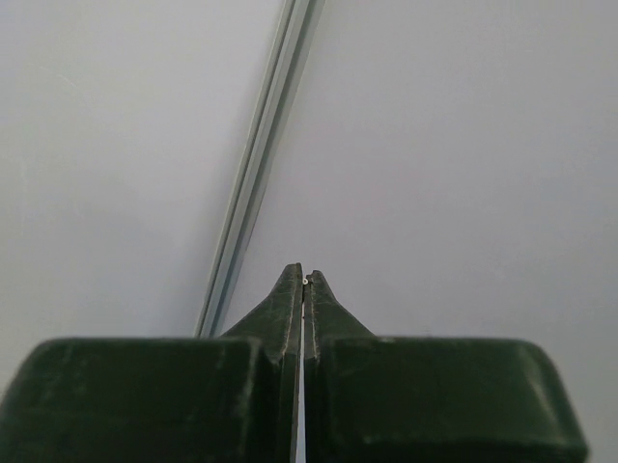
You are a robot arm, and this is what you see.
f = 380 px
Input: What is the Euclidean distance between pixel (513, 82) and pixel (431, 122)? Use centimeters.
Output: Roughly 6.6 cm.
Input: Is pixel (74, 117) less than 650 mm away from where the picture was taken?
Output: Yes.
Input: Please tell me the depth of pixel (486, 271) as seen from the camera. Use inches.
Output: Roughly 10.6 in.
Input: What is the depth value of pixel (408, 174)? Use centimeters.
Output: Roughly 32.3 cm.
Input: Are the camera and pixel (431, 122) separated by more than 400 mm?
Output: No.
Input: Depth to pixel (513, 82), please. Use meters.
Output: Roughly 0.254 m.
